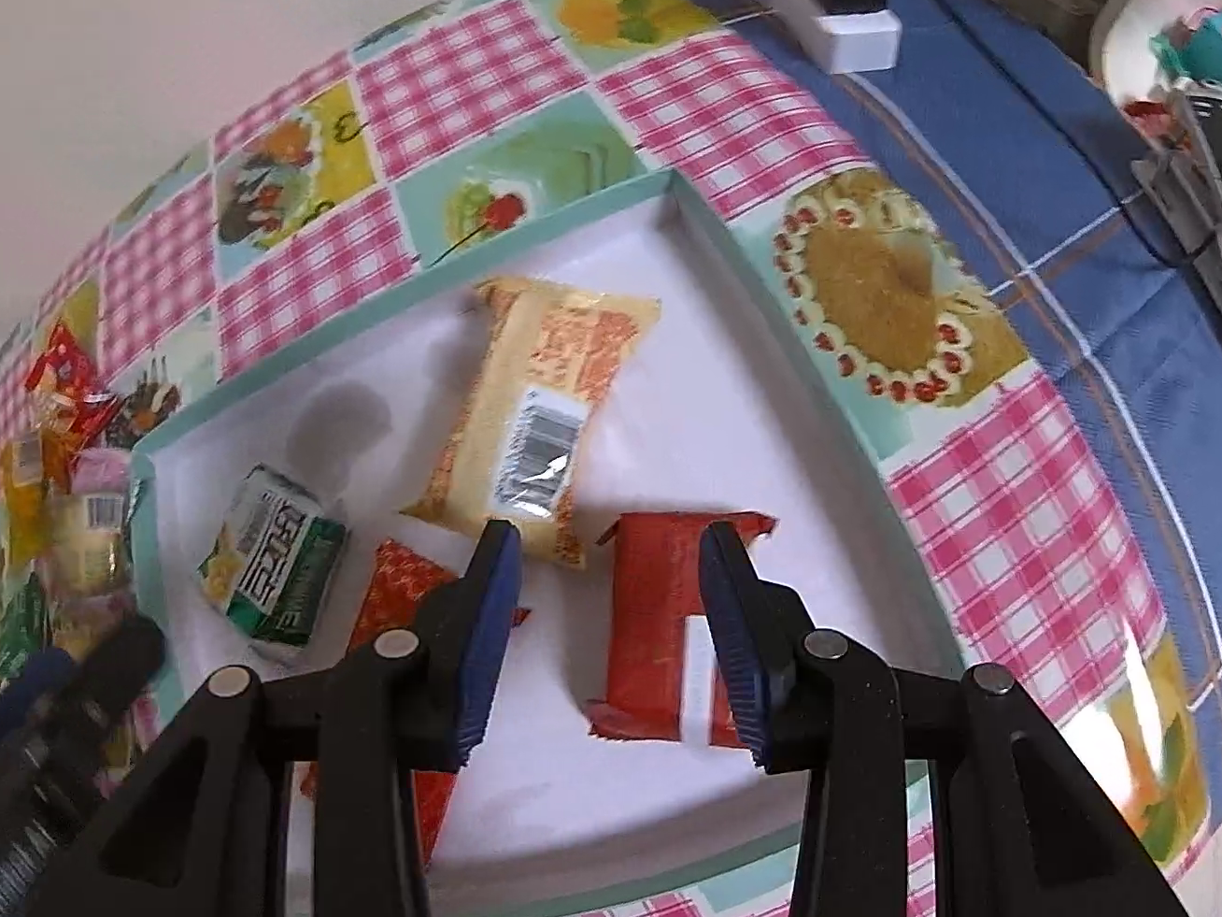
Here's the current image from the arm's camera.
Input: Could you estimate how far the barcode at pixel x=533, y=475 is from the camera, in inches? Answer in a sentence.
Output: The range from the camera to the barcode at pixel x=533, y=475 is 6.6 in.
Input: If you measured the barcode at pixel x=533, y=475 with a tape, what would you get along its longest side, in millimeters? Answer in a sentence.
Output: Tip to tip, the barcode at pixel x=533, y=475 measures about 31 mm.
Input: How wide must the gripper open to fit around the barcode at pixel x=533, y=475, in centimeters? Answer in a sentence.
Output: The real-world width of the barcode at pixel x=533, y=475 is close to 1.9 cm.
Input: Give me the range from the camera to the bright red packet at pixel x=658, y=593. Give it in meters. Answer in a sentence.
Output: The distance between the lens and the bright red packet at pixel x=658, y=593 is 0.158 m.
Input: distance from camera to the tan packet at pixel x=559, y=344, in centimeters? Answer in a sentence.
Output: From the viewpoint of this photo, the tan packet at pixel x=559, y=344 is 17.8 cm away.
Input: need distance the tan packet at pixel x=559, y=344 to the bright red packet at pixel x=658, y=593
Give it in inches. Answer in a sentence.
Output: Measured in 3D, the distance from the tan packet at pixel x=559, y=344 to the bright red packet at pixel x=658, y=593 is 3.2 in.
